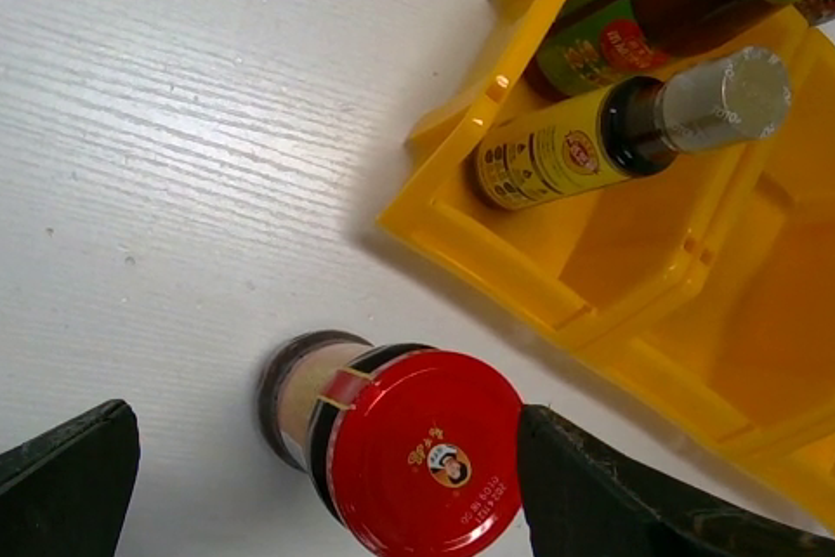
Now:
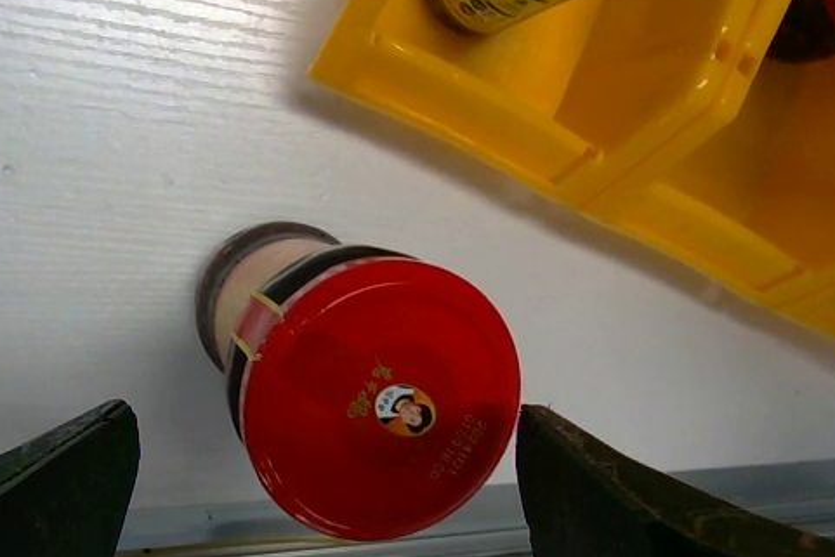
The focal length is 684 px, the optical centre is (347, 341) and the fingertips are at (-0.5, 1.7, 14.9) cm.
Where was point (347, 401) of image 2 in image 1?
[409, 450]
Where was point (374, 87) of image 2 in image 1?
[424, 237]
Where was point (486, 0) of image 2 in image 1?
[516, 186]
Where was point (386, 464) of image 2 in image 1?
[430, 505]
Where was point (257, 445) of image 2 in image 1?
[339, 476]
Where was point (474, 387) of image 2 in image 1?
[500, 456]
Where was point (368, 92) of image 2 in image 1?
[420, 241]
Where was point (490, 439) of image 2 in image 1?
[507, 500]
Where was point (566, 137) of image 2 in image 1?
[568, 294]
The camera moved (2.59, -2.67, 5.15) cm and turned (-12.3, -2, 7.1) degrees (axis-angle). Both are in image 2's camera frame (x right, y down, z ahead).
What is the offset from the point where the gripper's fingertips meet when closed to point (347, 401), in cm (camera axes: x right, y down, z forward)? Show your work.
In image 1: (409, 450)
Lens distortion: small
With the camera's turn undone = (409, 450) rotated by (12.3, 2, -7.1) degrees = (436, 293)
Parallax in y = 293 − 401 = -108 px
Pixels from centre = 293 − 341 = -48 px
Depth = (focal length × move down − pixels from centre × move ahead) ÷ parallax = (684 × (-2.67) − (-48) × 5.15) ÷ (-108) = (-1826.28 − (-247.2)) ÷ (-108) = -1579.08 ÷ (-108) = 14.6 cm
Right of the camera = (x − centre x) × depth ÷ focal length = (347 − 347) × 14.6 ÷ 684 = 0.0 cm
Down from the camera = (y − centre y) × depth ÷ focal length = (401 − 341) × 14.6 ÷ 684 = 1.3 cm
Offset = (right, down, depth) − fingertips = (0.0, 1.3, 14.6) − (-0.5, 1.7, 14.9) = (0.5, -0.4, -0.3) cm
Between the fingers? yes
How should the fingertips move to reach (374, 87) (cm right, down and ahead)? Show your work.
In image 1: (424, 237)
Lens distortion: small
With the camera's turn undone = (424, 237) rotated by (12.3, 2, -7.1) degrees = (430, 68)
Parallax in x = 430 − 374 = 56 px
Pixels from centre = 430 − 347 = 83 px
Depth = (focal length × move right − pixels from centre × move ahead) ÷ parallax = (684 × 2.59 − 83 × 5.15) ÷ 56 = (1771.56 − 427.45) ÷ 56 = 1344.11 ÷ 56 = 24.0 cm
Right of the camera = (x − centre x) × depth ÷ focal length = (374 − 347) × 24.0 ÷ 684 = 0.9 cm
Down from the camera = (y − centre y) × depth ÷ focal length = (87 − 341) × 24.0 ÷ 684 = -8.9 cm
Offset = (right, down, depth) − fingertips = (0.9, -8.9, 24.0) − (-0.5, 1.7, 14.9) = (1.4, -10.6, 9.1) cm
Between the fingers? no
